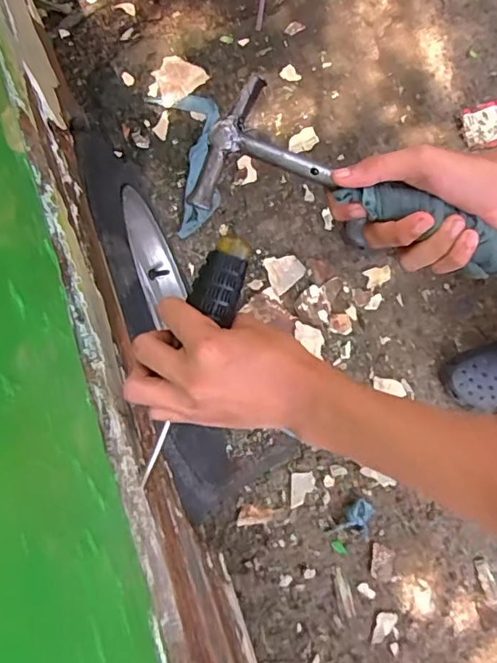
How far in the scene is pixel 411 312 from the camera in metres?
1.004

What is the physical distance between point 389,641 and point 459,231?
858mm

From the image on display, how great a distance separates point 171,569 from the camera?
0.420 metres

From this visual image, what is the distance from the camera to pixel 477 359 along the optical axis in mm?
953

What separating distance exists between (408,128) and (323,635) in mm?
901

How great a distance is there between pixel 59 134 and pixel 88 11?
2.488ft

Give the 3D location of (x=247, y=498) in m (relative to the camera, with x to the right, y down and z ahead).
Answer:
(0.005, 0.269, 1.028)

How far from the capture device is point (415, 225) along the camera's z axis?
335 millimetres

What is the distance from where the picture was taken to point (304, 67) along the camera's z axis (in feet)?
3.287

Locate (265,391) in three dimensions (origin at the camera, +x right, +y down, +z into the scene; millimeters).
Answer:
(13, 33, 369)

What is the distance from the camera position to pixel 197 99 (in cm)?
100.2

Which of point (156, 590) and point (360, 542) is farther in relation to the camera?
point (360, 542)

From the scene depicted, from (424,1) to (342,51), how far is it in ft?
0.707

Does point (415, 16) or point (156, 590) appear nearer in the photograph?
point (156, 590)

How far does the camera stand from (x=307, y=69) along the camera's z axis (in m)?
1.002

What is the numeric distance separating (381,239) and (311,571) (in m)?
0.793

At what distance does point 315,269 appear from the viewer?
1.008 meters

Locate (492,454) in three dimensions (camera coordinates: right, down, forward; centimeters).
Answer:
(13.3, 6.1, 30.2)

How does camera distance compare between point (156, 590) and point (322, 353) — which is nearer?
point (156, 590)

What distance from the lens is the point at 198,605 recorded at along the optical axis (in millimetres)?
476

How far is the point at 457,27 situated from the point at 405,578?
1.057 m
